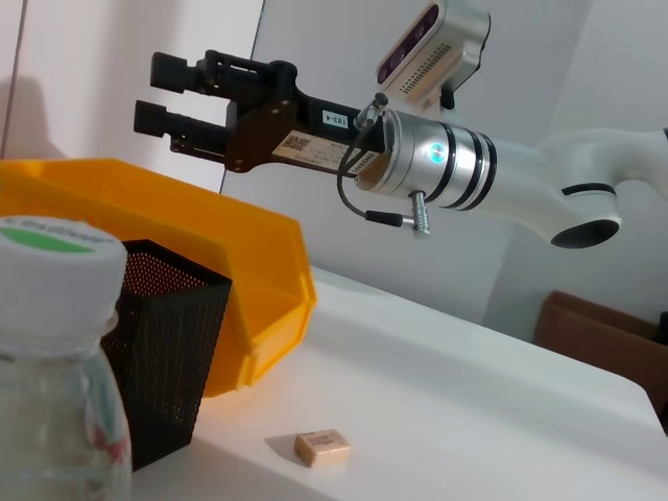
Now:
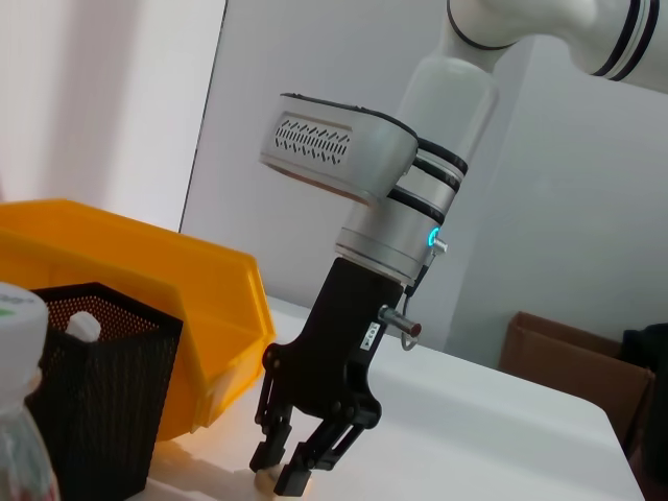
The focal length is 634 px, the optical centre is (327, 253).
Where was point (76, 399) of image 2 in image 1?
[130, 350]
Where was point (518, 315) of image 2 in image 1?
[553, 294]
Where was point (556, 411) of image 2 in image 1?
[596, 388]
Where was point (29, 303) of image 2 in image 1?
[109, 242]
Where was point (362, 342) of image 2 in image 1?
moved
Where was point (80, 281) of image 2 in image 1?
[131, 238]
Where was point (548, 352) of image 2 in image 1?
[583, 331]
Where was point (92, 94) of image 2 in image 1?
[140, 55]
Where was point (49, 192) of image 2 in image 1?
[97, 152]
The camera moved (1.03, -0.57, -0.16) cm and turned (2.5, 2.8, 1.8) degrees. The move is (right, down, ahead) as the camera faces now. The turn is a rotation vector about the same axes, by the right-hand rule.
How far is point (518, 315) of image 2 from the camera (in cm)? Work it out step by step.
Same point in image 1: (553, 294)
Lens distortion: small
Without the rotation = (553, 294) rotated by (-2.5, -2.8, -1.8) degrees = (521, 314)
Parallax in x = 521 - 518 = 3 px, too small to triangulate
Depth by eye ~ 275.9 cm
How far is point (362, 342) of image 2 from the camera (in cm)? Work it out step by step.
Same point in image 1: it moved, so can't triangulate
Depth by eye ~ 38.3 cm
